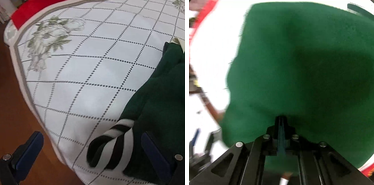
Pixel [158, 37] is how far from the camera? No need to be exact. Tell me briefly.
Estimated at 23 centimetres.
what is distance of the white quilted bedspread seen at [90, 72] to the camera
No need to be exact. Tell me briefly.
The camera is 21 centimetres from the white quilted bedspread seen at [90, 72].
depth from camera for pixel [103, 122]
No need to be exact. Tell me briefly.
Its depth is about 19 centimetres.
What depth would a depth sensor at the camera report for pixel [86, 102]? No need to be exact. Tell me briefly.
Its depth is about 19 centimetres.
